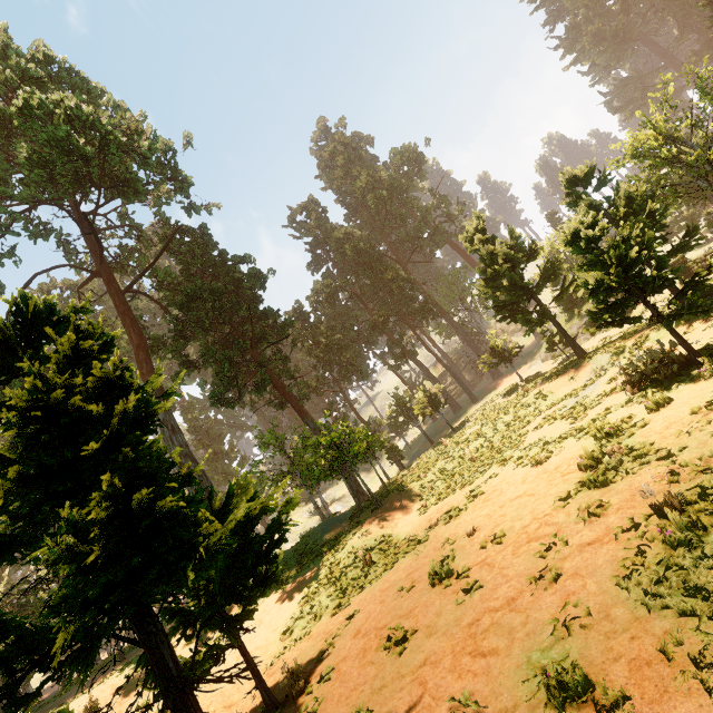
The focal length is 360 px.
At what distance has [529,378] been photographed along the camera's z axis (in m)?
32.6

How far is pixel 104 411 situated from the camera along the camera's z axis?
388 centimetres

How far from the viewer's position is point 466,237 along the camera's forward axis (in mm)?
23562

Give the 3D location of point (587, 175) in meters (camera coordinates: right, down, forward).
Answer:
(11.40, -8.93, 17.58)

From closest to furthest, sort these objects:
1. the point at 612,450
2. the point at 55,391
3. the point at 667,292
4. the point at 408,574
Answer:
1. the point at 55,391
2. the point at 612,450
3. the point at 408,574
4. the point at 667,292

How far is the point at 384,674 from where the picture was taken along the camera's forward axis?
7.05 metres

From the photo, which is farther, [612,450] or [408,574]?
[408,574]

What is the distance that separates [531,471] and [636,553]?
6.45m

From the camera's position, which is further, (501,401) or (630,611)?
(501,401)

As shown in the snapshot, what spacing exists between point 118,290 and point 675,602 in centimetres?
3395

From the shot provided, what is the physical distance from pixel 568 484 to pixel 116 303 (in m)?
31.1

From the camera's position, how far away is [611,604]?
5.19m

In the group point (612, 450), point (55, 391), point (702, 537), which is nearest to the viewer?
point (55, 391)

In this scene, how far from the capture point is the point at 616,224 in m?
17.4

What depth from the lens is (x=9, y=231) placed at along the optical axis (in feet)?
71.5

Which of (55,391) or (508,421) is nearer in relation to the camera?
(55,391)

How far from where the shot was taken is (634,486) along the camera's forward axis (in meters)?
7.55

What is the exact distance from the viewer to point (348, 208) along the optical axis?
178ft

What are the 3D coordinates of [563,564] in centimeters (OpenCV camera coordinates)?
(387, 389, 668)

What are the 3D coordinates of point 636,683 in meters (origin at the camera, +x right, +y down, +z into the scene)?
(3.15, 3.68, 4.01)

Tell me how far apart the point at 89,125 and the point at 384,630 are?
111 ft

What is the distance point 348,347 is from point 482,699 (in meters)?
39.1

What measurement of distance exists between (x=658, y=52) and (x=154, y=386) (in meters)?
97.4
